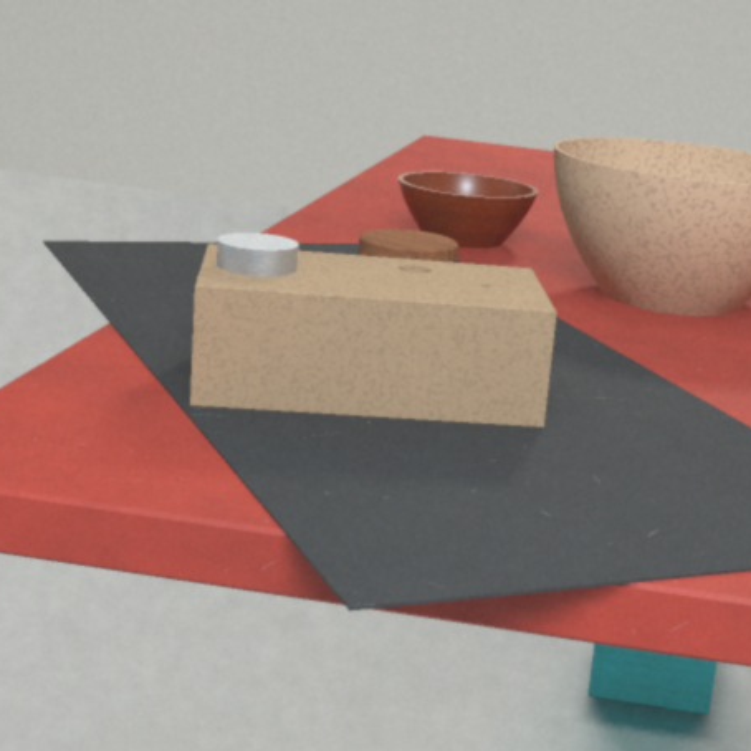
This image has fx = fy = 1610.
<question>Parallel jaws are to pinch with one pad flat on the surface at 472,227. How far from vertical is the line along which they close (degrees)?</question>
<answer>approximately 58°</answer>
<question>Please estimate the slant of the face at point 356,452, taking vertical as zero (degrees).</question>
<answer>approximately 90°</answer>
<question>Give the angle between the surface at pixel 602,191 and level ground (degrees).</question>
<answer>approximately 79°</answer>
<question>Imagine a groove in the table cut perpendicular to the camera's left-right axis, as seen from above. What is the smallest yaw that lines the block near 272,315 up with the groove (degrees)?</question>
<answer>approximately 87°</answer>
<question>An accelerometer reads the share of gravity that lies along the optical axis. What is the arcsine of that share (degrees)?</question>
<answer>approximately 16°</answer>
